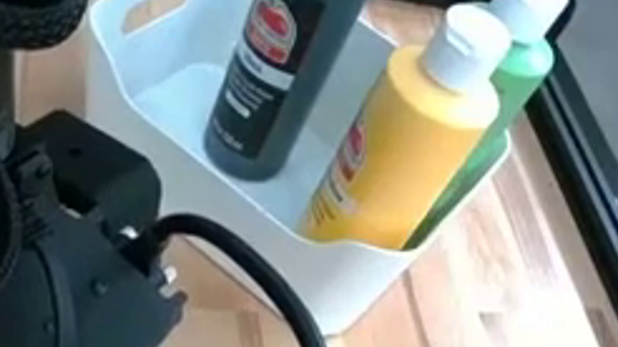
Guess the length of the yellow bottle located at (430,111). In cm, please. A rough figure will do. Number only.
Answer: 10
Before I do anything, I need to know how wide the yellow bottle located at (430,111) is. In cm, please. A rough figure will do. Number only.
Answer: 4
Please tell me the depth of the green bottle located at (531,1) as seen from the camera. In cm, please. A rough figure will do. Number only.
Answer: 34
